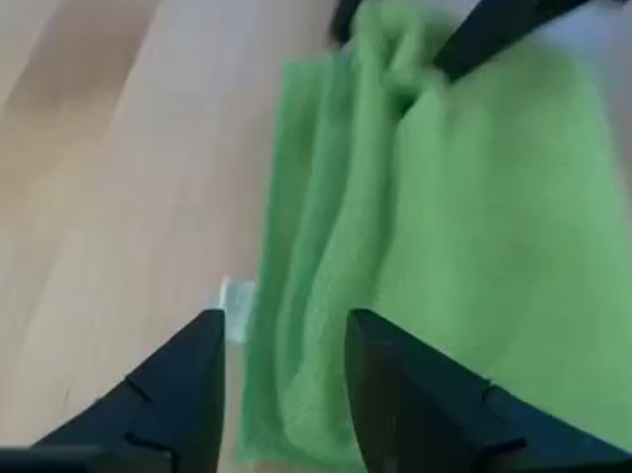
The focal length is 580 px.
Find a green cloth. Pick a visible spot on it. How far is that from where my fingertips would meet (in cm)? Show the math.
Where the fingertips would meet: at (284, 345), depth ≈ 11.0 cm
Green cloth: at (448, 224), depth ≈ 17.1 cm
Forward = object depth − fingertip depth = 17.1 − 11.0 = 6.1 cm
Right of the fingertips ≈ 5.5 cm
Down from the fingertips ≈ -2.5 cm
Distance = √(forward² + right² + down²) = √(6.1² + 5.5² + (-2.5)²) = 8.6 cm
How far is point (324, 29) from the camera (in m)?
0.257
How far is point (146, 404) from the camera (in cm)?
6.8
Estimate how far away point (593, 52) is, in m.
0.241
